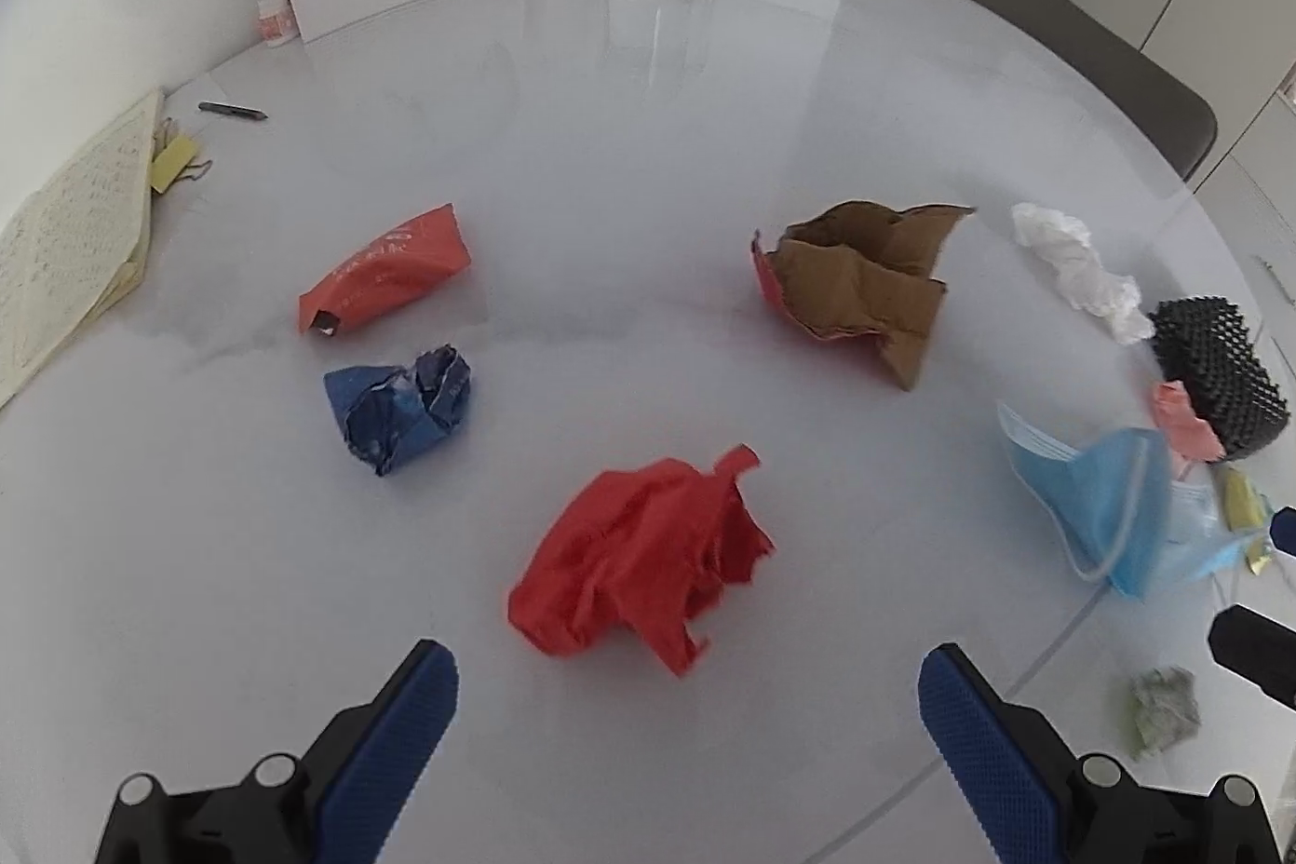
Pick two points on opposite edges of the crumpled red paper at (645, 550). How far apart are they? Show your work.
Real size: about 5.6 cm
Opposite edges: (572, 499), (719, 601)
Size in pixels = sqrt((719 - 572)^2 + (601 - 499)^2) = 179 px
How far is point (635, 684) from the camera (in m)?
0.18
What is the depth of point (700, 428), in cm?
20.8
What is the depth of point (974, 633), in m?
0.19
